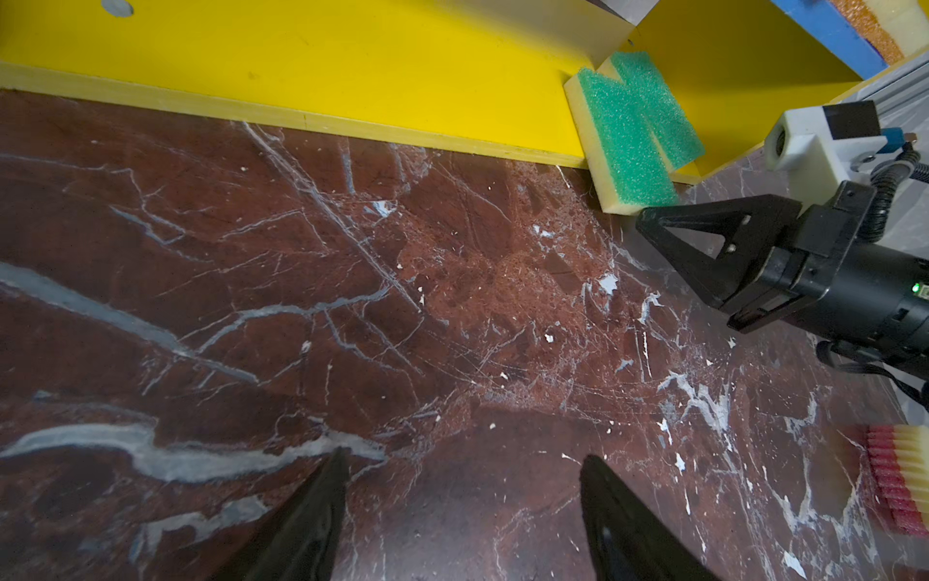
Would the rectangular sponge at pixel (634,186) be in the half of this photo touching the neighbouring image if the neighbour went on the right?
yes
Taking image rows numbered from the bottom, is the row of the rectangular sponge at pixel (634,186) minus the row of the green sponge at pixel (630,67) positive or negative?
negative
